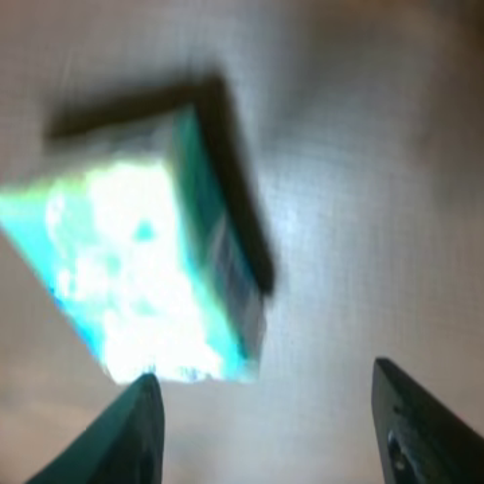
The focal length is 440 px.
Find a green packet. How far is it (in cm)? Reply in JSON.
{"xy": [116, 222], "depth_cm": 10.1}
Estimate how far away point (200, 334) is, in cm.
11.9
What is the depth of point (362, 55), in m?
0.094
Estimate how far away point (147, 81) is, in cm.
10.6
